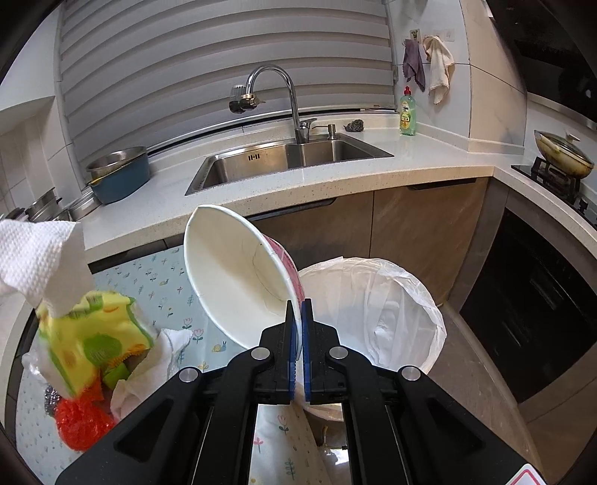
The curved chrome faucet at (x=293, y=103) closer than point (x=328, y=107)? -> yep
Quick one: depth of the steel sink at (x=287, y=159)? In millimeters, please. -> The depth is 894 millimeters.
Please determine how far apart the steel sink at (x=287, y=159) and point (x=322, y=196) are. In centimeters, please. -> ~49.5 centimeters
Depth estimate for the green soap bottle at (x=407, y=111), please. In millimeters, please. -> I'd estimate 769 millimeters.
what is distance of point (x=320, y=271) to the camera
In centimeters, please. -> I'd estimate 38.8 centimeters.
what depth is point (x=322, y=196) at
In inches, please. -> 19.0 inches from the camera.
